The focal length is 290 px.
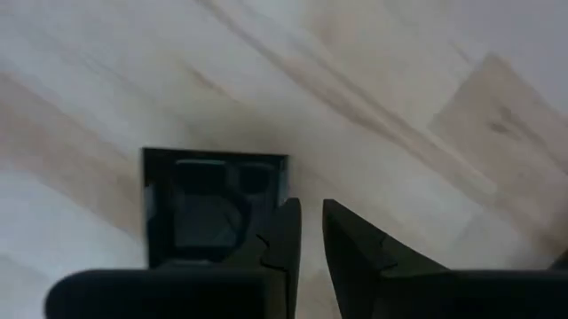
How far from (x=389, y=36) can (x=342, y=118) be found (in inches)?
1.62

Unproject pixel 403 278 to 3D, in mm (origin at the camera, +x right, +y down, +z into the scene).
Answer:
(21, 21, 50)

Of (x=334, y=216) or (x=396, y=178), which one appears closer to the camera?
(x=334, y=216)

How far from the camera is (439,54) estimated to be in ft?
0.43

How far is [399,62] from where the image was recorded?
13.0cm

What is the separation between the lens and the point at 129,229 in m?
0.14

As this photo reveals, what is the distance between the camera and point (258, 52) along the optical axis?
5.05 inches

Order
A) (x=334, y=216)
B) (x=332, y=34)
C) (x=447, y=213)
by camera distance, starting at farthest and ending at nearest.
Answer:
(x=447, y=213) → (x=332, y=34) → (x=334, y=216)

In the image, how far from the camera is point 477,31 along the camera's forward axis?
128 millimetres

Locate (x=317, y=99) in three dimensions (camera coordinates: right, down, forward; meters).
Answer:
(0.015, -0.028, 0.133)

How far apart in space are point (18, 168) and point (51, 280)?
0.198 feet

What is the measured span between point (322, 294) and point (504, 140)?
121 millimetres

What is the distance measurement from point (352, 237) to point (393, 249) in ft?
0.03

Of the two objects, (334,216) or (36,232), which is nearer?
(334,216)

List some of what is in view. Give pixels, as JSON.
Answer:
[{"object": "square plate", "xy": [200, 208]}]

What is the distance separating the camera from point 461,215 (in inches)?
5.82

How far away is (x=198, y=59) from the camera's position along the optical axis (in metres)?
0.13

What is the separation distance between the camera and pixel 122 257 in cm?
14.8
